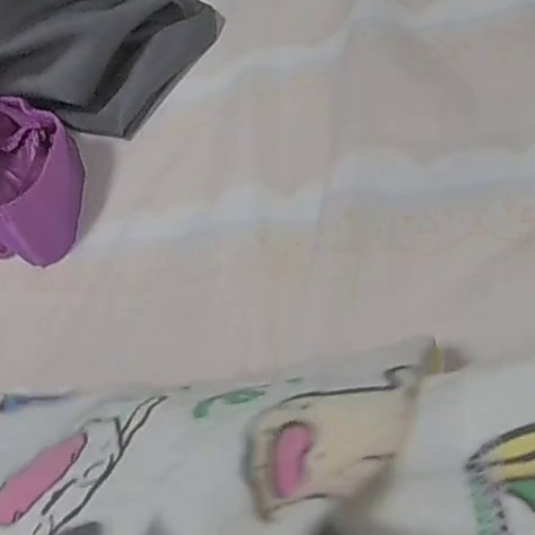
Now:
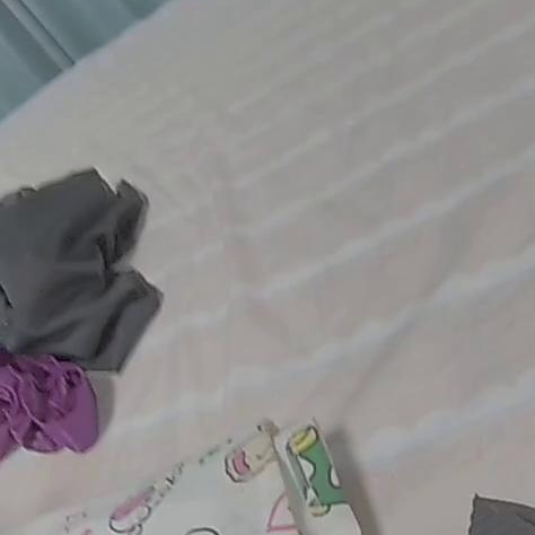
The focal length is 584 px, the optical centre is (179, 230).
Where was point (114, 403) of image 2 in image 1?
[110, 186]
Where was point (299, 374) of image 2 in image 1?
[502, 185]
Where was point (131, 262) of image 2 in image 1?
out of view
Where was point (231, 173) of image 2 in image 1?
out of view
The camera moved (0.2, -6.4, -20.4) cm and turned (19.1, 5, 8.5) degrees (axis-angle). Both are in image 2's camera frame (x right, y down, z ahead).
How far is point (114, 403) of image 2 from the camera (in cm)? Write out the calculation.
Same point in image 1: (110, 186)
Lens distortion: small
Without the rotation = (110, 186) rotated by (-19.1, -5, -8.5) degrees = (63, 400)
Shift in x = 63 − 114 = -51 px
Pixels from centre = 63 − 179 = -116 px
Depth = (focal length × move right − pixels from centre × move ahead) / shift = (584 × 0.2 − (-116) × (-20.4)) / (-51) = (116.8 − 2366.4) / (-51) = -2249.6 / (-51) = 44.1 cm
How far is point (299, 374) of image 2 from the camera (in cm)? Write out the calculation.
Same point in image 1: (502, 185)
Lens distortion: too large to triangulate
Depth ≈ 36.0 cm
